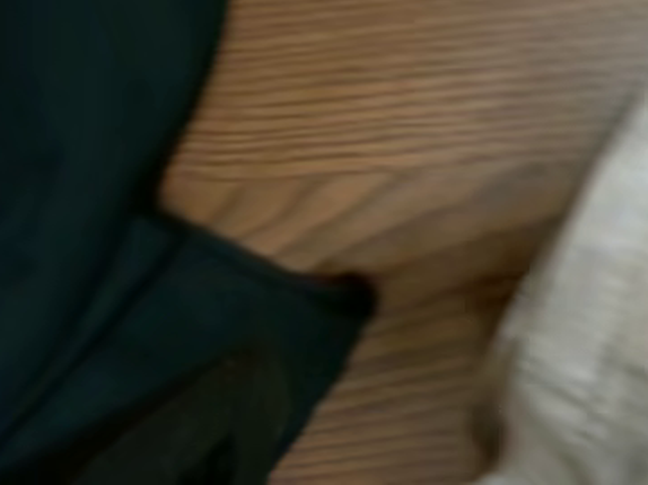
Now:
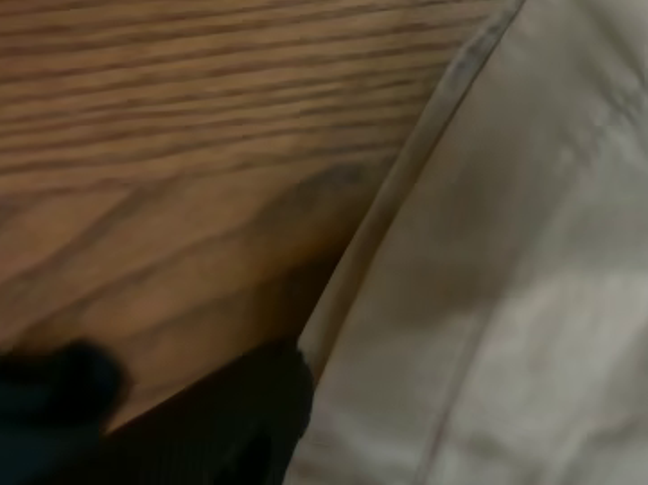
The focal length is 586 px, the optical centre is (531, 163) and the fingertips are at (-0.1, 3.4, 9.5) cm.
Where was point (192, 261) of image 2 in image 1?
[429, 222]
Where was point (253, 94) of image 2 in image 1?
[475, 114]
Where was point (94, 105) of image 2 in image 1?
[373, 117]
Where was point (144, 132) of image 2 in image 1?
[403, 136]
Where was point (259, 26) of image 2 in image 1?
[482, 69]
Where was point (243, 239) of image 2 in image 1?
[463, 210]
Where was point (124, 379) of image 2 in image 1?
[376, 300]
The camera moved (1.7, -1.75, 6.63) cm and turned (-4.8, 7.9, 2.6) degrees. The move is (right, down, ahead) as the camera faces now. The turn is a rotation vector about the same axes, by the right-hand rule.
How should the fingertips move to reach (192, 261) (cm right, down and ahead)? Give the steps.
In image 1: (429, 222)
Lens distortion: small
Corrected for the turn = (429, 222) rotated by (4.8, -7.9, -2.6) degrees = (346, 180)
Shift in x = 346 - 192 = 154 px
Pixels from centre = 346 - 531 = -185 px
Depth = (focal length * move right - pixels from centre * move ahead) / shift = (586 * 1.7 - (-185) * 6.63) / 154 = (996.2 - (-1226.55)) / 154 = 2222.75 / 154 = 14.4 cm
Right of the camera = (x - centre x) * depth / focal length = (192 - 531) * 14.4 / 586 = -8.3 cm
Down from the camera = (y - centre y) * depth / focal length = (261 - 163) * 14.4 / 586 = 2.4 cm
Offset = (right, down, depth) - fingertips = (-8.3, 2.4, 14.4) - (-0.1, 3.4, 9.5) = (-8.2, -1.0, 4.9) cm
If I closed now, would that point be between the fingertips? no
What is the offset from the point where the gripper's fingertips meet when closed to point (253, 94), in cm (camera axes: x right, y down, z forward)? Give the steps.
In image 1: (475, 114)
Lens distortion: small
Corrected for the turn = (475, 114) rotated by (4.8, -7.9, -2.6) degrees = (387, 67)
Shift in x = 387 - 253 = 134 px
Pixels from centre = 387 - 531 = -144 px
Depth = (focal length * move right - pixels from centre * move ahead) / shift = (586 * 1.7 - (-144) * 6.63) / 134 = (996.2 - (-954.72)) / 134 = 1950.92 / 134 = 14.6 cm
Right of the camera = (x - centre x) * depth / focal length = (253 - 531) * 14.6 / 586 = -6.9 cm
Down from the camera = (y - centre y) * depth / focal length = (94 - 163) * 14.6 / 586 = -1.7 cm
Offset = (right, down, depth) - fingertips = (-6.9, -1.7, 14.6) - (-0.1, 3.4, 9.5) = (-6.8, -5.1, 5.1) cm
If I closed now, would that point be between the fingertips? no
